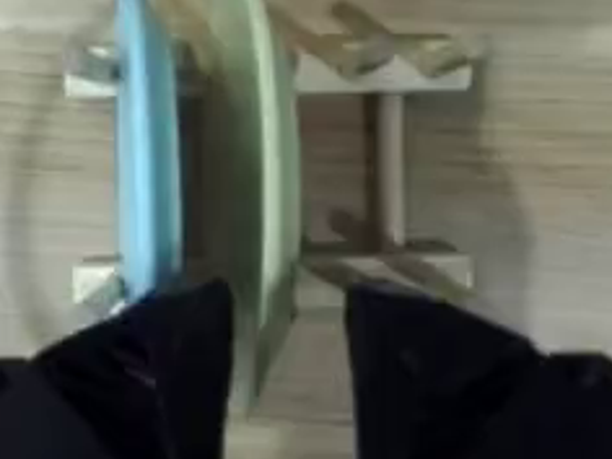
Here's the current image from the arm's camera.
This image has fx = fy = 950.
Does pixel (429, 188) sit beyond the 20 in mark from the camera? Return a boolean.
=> false
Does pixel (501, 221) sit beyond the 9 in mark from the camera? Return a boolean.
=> true
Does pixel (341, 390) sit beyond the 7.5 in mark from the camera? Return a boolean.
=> true
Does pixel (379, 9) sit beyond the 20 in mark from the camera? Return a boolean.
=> false
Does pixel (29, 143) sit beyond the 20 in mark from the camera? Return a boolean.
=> false
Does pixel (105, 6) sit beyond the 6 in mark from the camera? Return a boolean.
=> true
